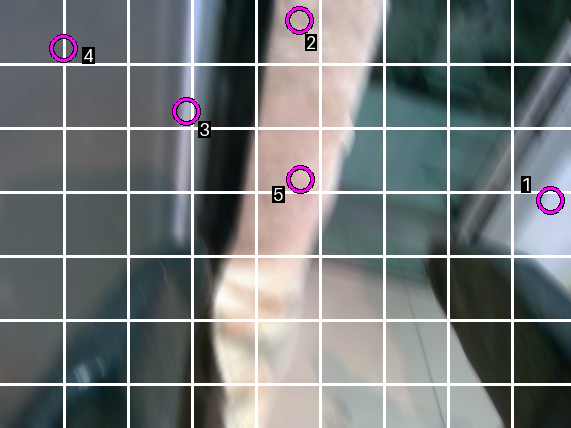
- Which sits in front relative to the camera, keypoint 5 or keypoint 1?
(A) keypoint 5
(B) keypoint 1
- (A)
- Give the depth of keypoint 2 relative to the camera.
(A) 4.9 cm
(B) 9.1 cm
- (B)
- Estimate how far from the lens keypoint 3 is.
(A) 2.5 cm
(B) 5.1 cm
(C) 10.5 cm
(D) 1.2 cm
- (C)
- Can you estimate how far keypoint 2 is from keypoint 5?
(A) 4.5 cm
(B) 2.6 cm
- (A)
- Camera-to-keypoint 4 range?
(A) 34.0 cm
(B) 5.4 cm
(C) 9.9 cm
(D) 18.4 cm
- (C)
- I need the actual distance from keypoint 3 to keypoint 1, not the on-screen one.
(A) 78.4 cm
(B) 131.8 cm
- (B)
